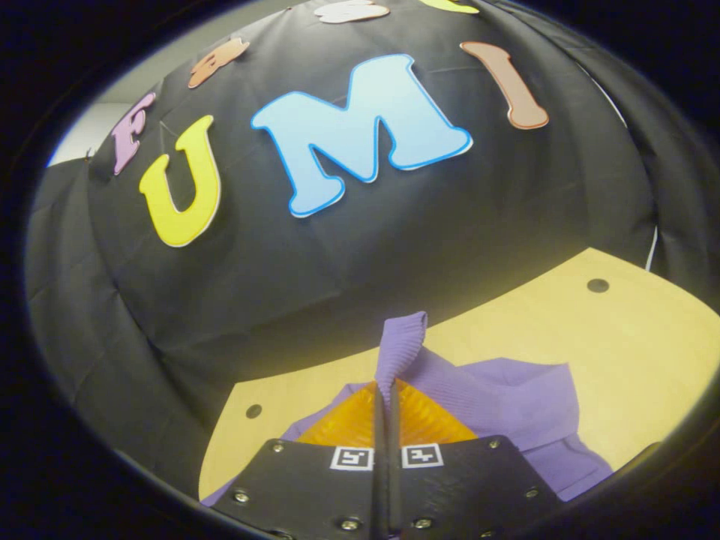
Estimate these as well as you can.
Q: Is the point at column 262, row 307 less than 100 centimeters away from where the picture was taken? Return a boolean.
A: True
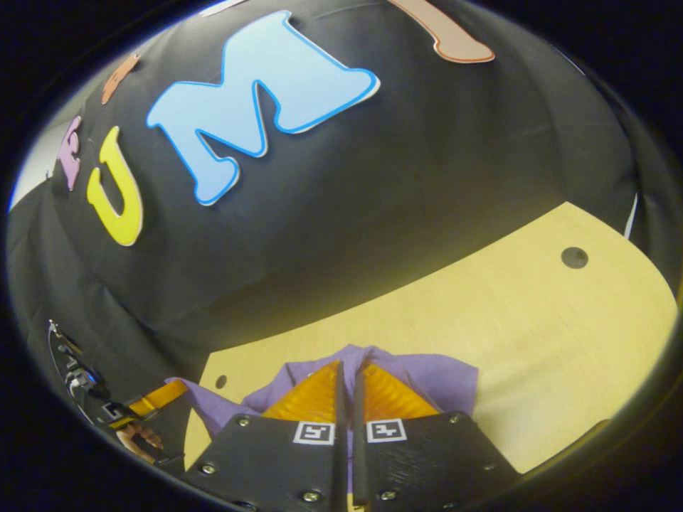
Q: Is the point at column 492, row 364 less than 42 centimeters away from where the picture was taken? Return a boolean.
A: True
